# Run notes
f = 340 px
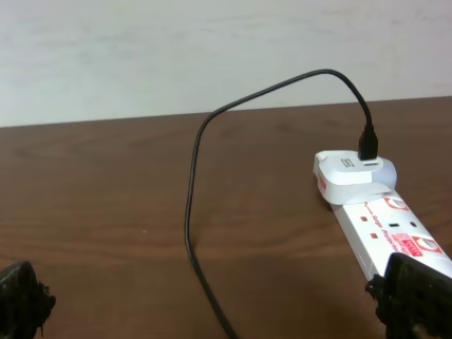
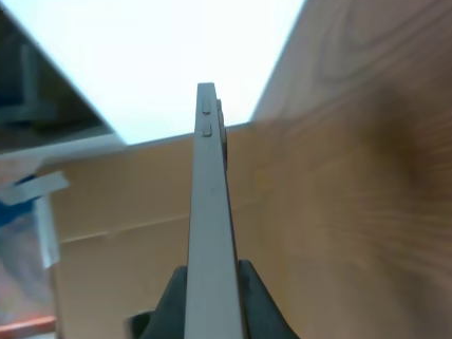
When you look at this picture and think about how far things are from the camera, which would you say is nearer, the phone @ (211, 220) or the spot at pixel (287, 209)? Of the phone @ (211, 220) and the spot at pixel (287, 209), the shallower in depth is the phone @ (211, 220).
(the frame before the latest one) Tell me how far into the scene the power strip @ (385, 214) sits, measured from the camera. The z-distance from the camera to the power strip @ (385, 214) is 327 millimetres.
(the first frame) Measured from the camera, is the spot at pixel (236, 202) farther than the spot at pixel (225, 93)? no
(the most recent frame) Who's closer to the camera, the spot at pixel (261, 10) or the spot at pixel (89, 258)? When the spot at pixel (261, 10) and the spot at pixel (89, 258) are compared by distance to the camera, the closer is the spot at pixel (261, 10).
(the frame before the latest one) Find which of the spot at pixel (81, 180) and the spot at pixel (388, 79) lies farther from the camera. Measured from the camera, the farther of the spot at pixel (81, 180) and the spot at pixel (388, 79) is the spot at pixel (388, 79).
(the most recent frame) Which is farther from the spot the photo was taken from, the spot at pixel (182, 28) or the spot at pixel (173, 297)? Of the spot at pixel (182, 28) and the spot at pixel (173, 297), the more distant from the viewpoint is the spot at pixel (182, 28).
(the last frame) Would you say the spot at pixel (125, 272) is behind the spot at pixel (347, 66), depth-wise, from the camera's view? yes
